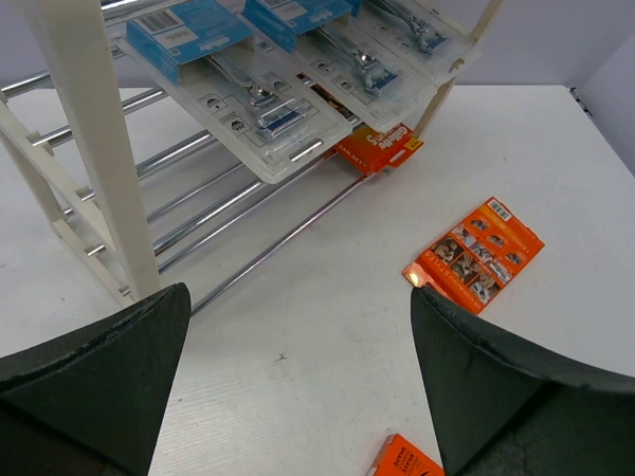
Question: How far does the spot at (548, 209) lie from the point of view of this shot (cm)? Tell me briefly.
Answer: Around 64.7 cm.

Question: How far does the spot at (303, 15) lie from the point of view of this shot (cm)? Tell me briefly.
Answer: Around 38.8 cm.

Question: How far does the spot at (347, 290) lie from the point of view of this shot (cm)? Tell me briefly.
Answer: Around 49.4 cm.

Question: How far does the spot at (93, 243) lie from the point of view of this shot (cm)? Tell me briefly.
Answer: Around 44.5 cm.

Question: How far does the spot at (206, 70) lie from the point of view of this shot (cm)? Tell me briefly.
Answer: Around 34.1 cm.

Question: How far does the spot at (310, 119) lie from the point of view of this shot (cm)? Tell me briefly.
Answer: Around 34.2 cm.

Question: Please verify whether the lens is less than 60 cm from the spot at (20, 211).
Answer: Yes

